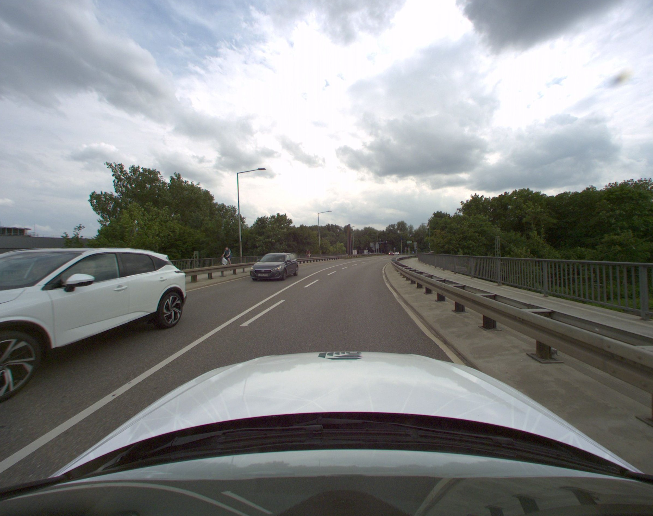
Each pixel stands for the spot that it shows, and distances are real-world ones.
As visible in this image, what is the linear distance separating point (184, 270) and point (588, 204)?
86317 millimetres

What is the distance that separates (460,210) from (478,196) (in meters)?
6.42

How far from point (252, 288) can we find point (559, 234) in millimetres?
87867

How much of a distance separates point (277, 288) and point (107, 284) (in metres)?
6.81

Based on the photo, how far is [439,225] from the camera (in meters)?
61.3

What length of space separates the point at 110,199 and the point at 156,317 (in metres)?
77.2

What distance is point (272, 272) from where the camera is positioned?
14029 mm

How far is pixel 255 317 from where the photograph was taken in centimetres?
607

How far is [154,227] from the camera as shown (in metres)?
43.8

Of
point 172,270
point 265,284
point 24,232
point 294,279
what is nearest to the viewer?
point 172,270

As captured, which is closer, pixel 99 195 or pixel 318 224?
pixel 318 224

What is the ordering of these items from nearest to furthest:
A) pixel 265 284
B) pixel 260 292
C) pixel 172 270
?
pixel 172 270
pixel 260 292
pixel 265 284

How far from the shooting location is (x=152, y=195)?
65.8 meters

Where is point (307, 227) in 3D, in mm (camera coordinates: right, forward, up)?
(-3852, 52708, 5958)

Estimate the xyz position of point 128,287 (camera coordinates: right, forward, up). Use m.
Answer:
(-3.23, 4.46, -0.47)

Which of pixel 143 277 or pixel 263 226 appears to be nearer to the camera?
pixel 143 277

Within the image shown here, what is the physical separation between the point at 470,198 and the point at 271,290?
77547mm

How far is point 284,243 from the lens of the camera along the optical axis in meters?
44.8

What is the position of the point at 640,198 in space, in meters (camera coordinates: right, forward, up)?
(64.41, 51.38, 11.92)

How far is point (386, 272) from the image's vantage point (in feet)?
58.1

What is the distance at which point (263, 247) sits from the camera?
43.6 m

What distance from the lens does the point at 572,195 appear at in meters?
61.8

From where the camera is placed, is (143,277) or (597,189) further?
(597,189)
